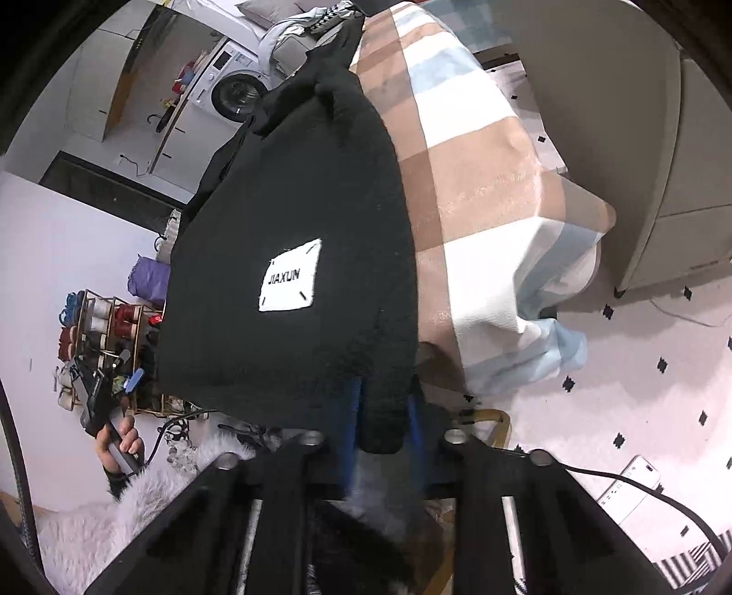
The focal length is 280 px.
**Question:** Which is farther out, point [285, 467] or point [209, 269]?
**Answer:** Point [209, 269]

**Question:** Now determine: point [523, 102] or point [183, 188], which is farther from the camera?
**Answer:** Point [183, 188]

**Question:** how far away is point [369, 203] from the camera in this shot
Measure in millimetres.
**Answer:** 139 mm

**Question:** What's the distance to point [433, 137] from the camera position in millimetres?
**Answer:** 132 mm

